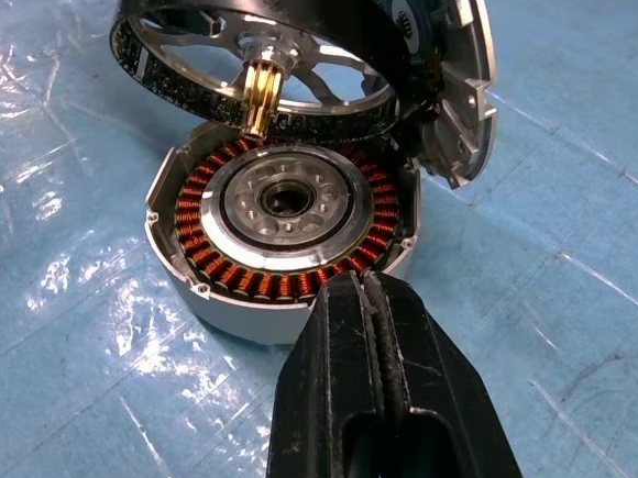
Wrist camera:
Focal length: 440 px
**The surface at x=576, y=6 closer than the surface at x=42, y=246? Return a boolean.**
False

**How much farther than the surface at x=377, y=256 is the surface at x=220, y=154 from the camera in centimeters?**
3 centimeters

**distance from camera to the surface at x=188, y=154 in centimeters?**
16 centimeters

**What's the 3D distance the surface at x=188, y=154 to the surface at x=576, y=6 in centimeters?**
30 centimeters

